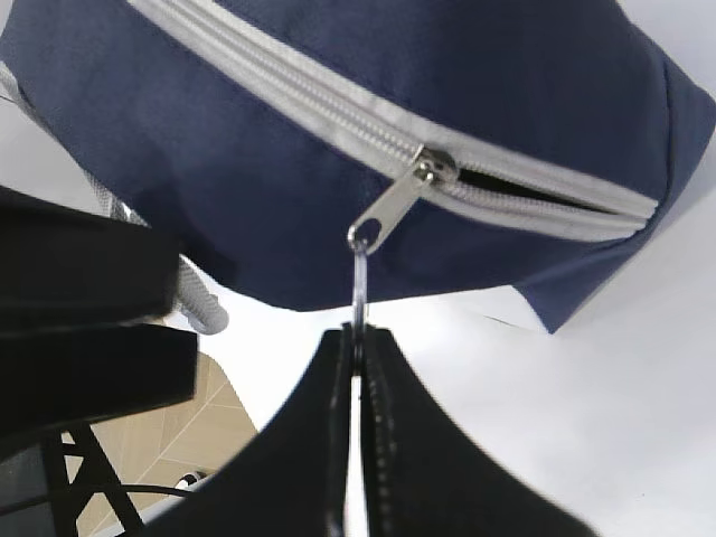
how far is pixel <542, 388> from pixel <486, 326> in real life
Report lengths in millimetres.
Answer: Estimated: 43 mm.
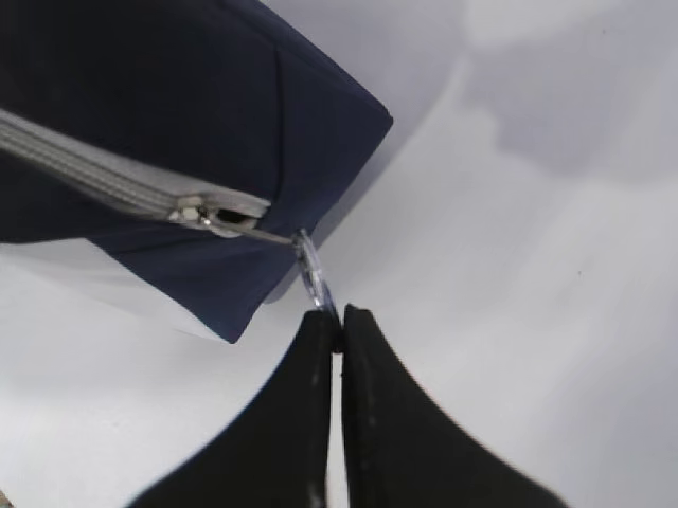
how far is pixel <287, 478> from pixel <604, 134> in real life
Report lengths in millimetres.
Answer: Estimated: 234 mm.
